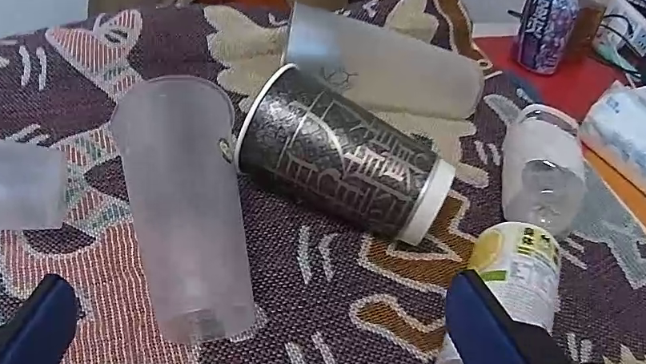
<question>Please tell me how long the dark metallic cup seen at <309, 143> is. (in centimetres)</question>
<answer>about 13.8 cm</answer>
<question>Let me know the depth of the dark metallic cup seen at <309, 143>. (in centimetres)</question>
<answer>about 31.5 cm</answer>
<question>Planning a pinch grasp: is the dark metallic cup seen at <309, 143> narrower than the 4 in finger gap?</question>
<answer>yep</answer>
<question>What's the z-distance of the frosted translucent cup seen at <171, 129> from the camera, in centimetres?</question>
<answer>about 30.2 cm</answer>
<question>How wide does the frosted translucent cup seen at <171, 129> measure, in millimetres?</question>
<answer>about 64 mm</answer>
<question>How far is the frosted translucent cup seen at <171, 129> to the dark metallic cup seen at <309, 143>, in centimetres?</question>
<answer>about 8.8 cm</answer>
